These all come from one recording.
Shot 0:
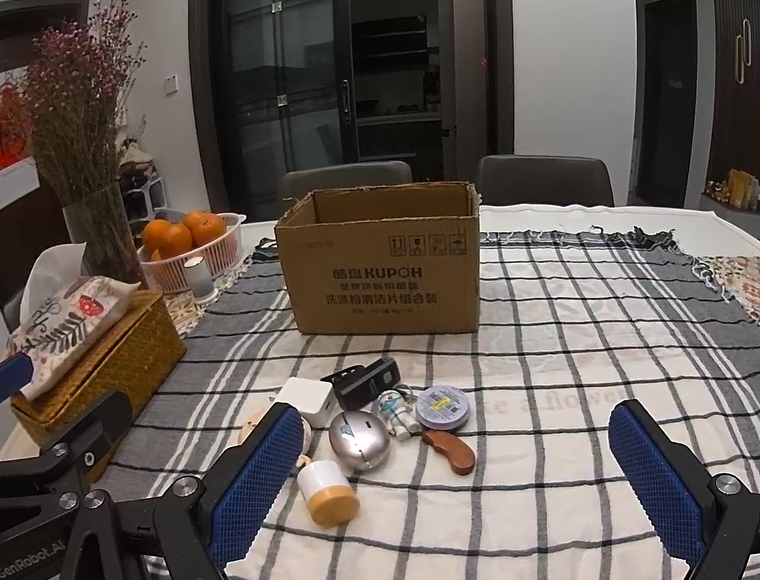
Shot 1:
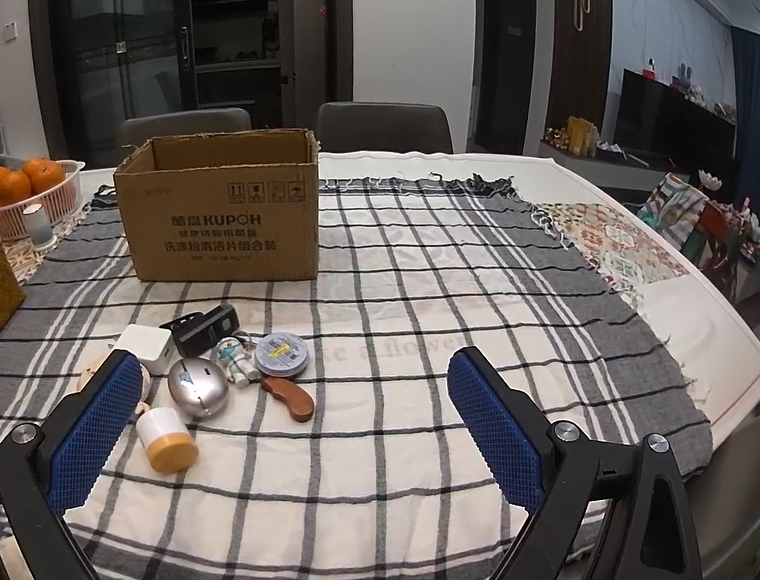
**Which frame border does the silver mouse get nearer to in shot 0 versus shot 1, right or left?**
Right.

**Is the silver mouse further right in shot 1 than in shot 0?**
No.

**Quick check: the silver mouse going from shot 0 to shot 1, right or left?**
Left.

